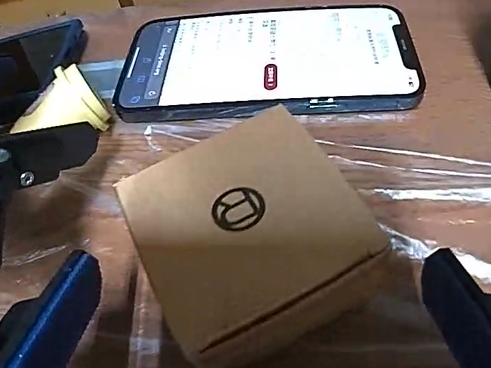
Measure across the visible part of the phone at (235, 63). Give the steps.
Real span ≈ 14.4 cm
Opposite edges: (122, 68), (416, 56)
Span in the image = √((416 − 122)² + (68 − 56)²) = 294 px
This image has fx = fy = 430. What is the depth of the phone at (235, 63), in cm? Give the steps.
Distance from the camera = focal length × real span ÷ span in the image = 430 × 14.4 ÷ 294 = 21.1 cm
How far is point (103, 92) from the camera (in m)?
0.208
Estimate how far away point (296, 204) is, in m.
0.108
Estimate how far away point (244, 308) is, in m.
0.093
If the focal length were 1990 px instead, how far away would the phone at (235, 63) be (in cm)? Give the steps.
Distance from the camera = focal length × real span ÷ span in the image = 1990 × 14.4 ÷ 294 = 97.5 cm
